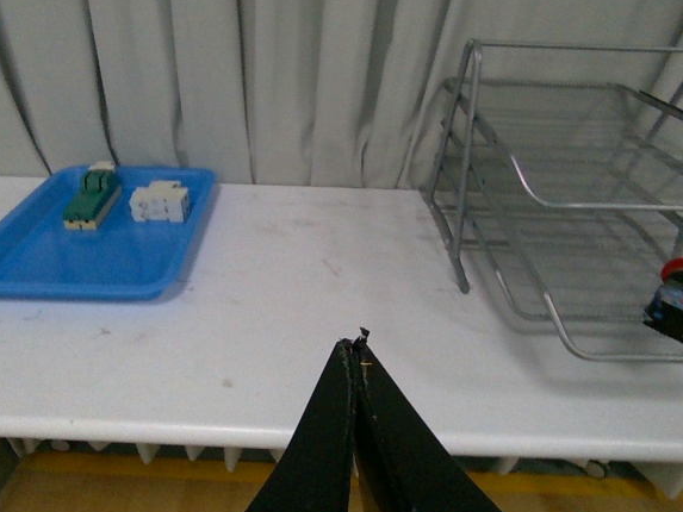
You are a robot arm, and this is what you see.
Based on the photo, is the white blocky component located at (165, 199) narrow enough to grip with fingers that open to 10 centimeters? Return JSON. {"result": true}
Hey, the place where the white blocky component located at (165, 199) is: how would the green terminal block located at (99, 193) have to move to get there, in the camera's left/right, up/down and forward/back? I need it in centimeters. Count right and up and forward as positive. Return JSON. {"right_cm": 10.2, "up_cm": -1.1, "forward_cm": -2.0}
